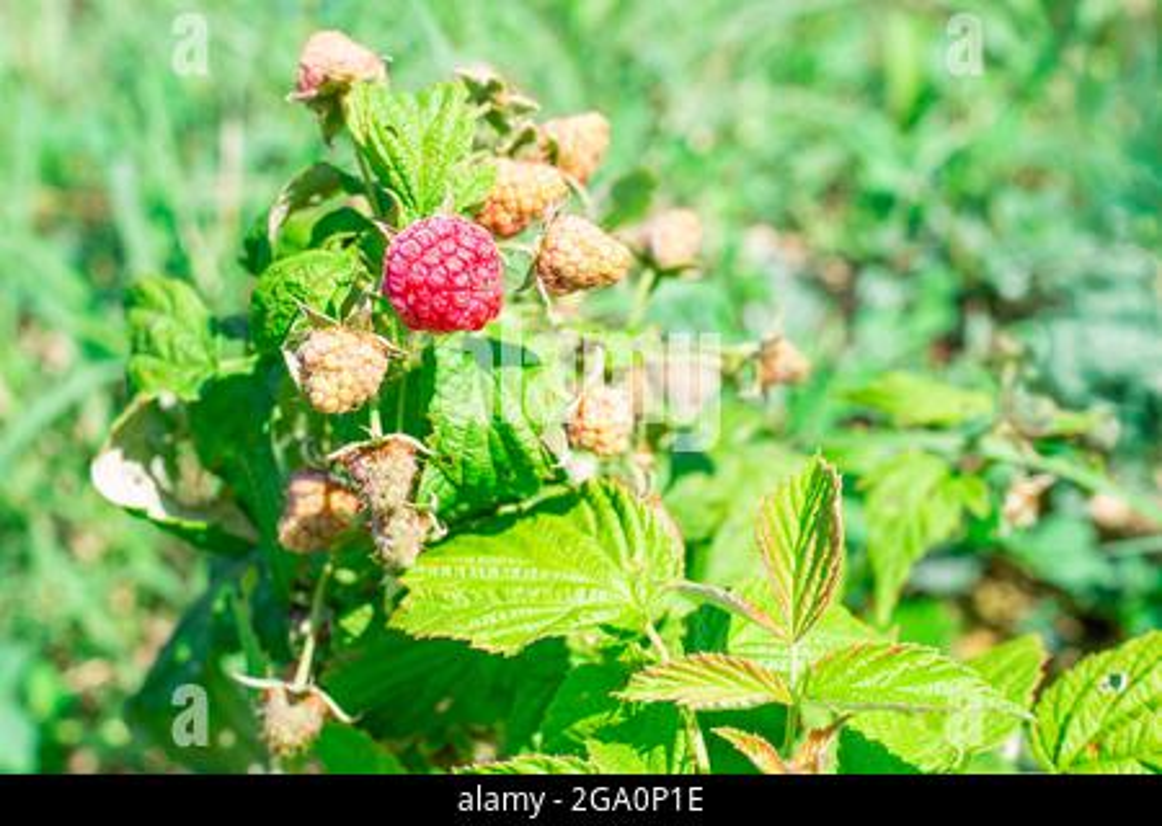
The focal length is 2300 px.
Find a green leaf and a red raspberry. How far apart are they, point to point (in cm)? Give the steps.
Green leaf: pixel (546, 571), depth ≈ 37.2 cm
Red raspberry: pixel (442, 274), depth ≈ 34.0 cm
Gap in the image plane ≈ 4.8 cm
Depth gap = 37.2 − 34.0 = 3.2 cm
Total distance = √(gap in the image plane² + depth gap²) = √(4.8² + 3.2²) = 5.8 cm
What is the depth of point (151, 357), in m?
0.40
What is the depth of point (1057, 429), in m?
0.46
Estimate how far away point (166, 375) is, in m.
0.40
